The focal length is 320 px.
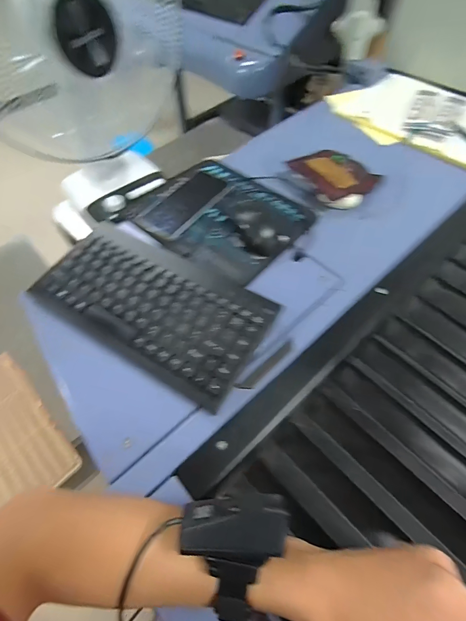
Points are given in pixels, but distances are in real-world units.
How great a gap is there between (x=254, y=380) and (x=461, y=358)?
0.816 feet

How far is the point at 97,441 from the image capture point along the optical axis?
1.080ft

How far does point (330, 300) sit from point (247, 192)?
23.7cm

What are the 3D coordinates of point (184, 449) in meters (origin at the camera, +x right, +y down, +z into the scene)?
(-0.048, 0.138, 0.322)

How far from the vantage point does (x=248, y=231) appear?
471 millimetres

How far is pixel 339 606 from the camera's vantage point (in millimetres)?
197

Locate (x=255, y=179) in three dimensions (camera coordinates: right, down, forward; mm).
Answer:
(37, -222, 550)

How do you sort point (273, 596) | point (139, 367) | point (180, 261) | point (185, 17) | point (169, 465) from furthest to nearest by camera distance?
point (185, 17), point (180, 261), point (139, 367), point (169, 465), point (273, 596)

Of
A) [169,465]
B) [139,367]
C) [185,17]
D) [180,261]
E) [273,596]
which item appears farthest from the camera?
[185,17]

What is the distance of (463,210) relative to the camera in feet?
1.639

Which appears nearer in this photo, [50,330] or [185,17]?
[50,330]

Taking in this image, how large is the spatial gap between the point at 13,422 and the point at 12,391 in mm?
60

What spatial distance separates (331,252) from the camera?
46.7cm

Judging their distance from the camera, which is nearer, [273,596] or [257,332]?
[273,596]

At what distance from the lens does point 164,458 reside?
31.8 centimetres

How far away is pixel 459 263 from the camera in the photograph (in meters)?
0.454

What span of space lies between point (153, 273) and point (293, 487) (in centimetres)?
28.8

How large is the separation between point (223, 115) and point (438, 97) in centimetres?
174.0

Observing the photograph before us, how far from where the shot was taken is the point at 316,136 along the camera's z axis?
0.640 metres

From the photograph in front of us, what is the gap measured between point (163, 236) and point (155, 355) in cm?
19.8

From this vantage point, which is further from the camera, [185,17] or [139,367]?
[185,17]

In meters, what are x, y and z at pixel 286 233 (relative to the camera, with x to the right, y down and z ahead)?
(0.078, -0.112, 0.472)

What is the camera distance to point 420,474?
1.106ft
